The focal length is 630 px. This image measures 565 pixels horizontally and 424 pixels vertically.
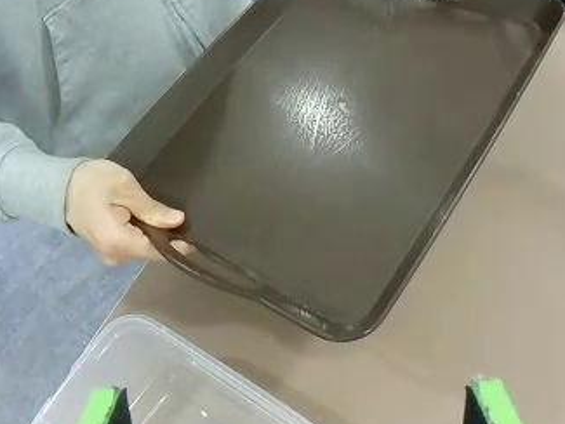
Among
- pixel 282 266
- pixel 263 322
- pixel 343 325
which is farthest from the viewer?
pixel 263 322

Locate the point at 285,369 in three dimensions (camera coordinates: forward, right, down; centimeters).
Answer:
(61.7, 0.3, 15.7)

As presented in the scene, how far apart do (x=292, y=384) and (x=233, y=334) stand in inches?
3.28

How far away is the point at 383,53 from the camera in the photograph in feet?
2.080

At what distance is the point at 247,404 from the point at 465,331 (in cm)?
23.1

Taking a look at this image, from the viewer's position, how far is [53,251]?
172.8 centimetres

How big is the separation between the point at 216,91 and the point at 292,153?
0.410ft

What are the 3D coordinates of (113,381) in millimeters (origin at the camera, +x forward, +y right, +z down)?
(577, -163, 163)

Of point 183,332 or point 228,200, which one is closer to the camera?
point 228,200

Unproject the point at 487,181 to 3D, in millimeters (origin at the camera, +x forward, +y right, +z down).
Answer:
(674, 228, -34)

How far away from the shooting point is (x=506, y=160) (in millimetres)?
682

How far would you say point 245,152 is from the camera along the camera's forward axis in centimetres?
61.9

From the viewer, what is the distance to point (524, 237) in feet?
2.088

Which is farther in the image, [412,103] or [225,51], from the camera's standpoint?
[225,51]

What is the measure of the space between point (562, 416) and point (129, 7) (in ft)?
1.998

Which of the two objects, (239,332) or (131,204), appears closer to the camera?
(131,204)

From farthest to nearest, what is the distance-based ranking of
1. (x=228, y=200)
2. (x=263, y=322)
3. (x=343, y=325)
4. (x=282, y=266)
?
(x=263, y=322)
(x=228, y=200)
(x=282, y=266)
(x=343, y=325)

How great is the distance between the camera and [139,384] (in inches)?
23.97

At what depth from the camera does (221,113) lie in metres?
0.650

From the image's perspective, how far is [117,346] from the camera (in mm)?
562

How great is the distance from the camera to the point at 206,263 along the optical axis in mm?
553

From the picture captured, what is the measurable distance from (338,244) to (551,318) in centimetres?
24.0

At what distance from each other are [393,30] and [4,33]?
0.405m
